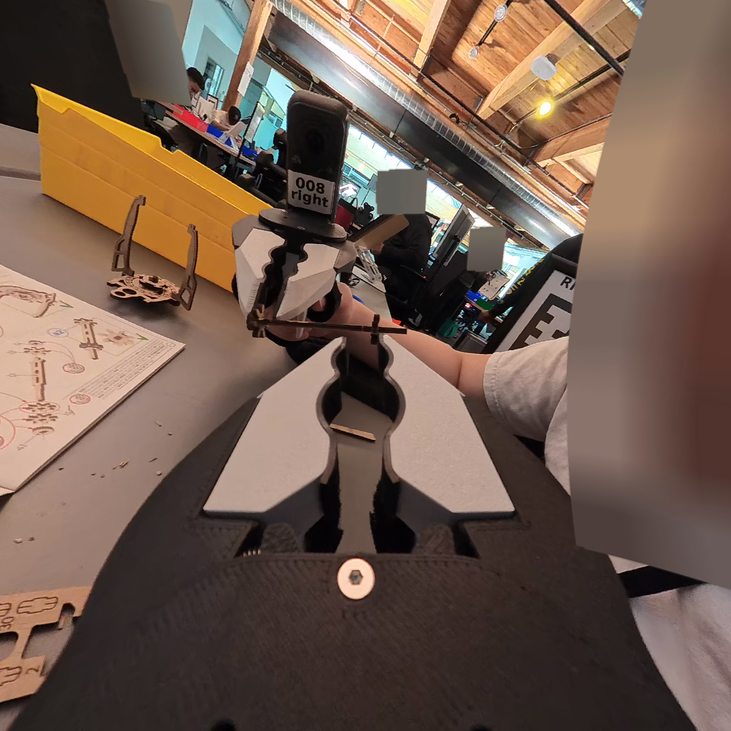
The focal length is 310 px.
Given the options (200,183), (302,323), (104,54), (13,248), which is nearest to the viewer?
(302,323)

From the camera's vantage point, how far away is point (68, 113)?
313mm

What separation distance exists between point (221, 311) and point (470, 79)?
6566mm

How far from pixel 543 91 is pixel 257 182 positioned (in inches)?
205.07

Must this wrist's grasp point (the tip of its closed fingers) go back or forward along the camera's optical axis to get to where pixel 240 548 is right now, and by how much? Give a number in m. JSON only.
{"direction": "back", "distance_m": 0.094}

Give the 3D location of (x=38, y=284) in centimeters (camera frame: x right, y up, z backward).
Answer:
(-24.8, 6.2, -23.3)

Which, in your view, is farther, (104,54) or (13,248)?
(104,54)

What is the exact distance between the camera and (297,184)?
257 millimetres

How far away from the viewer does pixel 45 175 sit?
344 millimetres

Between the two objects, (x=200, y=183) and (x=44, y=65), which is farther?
(x=44, y=65)

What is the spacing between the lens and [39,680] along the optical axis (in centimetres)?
9.3

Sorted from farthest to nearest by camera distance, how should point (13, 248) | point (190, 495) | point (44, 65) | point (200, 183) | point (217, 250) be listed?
point (44, 65), point (200, 183), point (217, 250), point (13, 248), point (190, 495)

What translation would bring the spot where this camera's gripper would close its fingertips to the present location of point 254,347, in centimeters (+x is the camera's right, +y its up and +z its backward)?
(-11.7, 0.5, -17.3)

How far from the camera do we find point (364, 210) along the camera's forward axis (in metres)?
3.090

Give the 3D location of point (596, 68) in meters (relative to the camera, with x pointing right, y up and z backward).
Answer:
(2.567, 3.293, -3.403)

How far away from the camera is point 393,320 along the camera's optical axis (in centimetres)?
207.2

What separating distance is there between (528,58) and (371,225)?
4352 millimetres

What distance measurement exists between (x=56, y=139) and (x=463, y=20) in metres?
5.564

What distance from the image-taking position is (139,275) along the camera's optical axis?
29.1 centimetres

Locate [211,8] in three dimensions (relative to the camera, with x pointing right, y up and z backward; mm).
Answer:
(-2386, 5537, -4762)

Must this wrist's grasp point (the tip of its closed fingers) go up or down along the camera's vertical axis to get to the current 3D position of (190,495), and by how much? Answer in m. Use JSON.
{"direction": "down", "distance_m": 0.043}

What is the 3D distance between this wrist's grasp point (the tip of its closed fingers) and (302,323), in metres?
0.031

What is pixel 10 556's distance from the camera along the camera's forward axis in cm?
11.3

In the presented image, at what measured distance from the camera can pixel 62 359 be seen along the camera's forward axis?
0.190m

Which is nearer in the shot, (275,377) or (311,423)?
(311,423)

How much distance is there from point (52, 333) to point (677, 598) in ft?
1.410
